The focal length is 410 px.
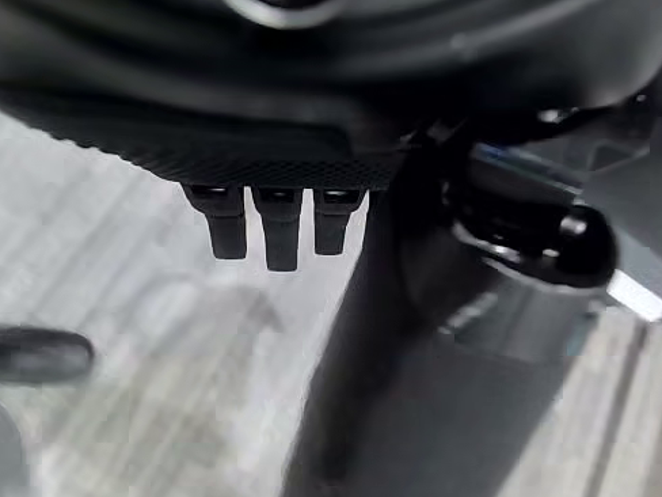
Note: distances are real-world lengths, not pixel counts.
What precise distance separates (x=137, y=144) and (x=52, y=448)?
1.934 ft

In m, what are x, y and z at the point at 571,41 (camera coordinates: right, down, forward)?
(0.027, -0.023, 0.049)

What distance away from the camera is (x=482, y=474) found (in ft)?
0.207

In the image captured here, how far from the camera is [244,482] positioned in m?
0.548

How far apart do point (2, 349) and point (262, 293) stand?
0.321m

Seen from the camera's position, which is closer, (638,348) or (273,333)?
(273,333)

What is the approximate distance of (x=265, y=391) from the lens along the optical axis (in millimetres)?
575

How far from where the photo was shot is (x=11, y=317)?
0.507 metres

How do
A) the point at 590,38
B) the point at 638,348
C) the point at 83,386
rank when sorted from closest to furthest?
the point at 590,38, the point at 83,386, the point at 638,348

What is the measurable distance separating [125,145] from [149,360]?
1.779 feet

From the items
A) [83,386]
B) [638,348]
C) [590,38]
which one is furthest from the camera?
[638,348]

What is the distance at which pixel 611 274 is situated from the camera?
0.055 meters

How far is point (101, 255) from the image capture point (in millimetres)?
548

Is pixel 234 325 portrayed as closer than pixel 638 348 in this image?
Yes

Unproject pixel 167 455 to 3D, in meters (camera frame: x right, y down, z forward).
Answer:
(-0.214, 0.271, 0.528)

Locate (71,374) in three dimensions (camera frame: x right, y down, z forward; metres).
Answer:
(-0.329, 0.159, 0.514)

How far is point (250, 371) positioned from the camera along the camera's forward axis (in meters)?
0.575

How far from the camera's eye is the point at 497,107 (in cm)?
5.7

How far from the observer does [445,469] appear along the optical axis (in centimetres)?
6.3

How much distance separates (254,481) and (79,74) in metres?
0.606

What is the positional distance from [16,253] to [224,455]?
37.5cm

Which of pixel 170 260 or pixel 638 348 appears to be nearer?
pixel 170 260

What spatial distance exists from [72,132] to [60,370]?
56.2cm
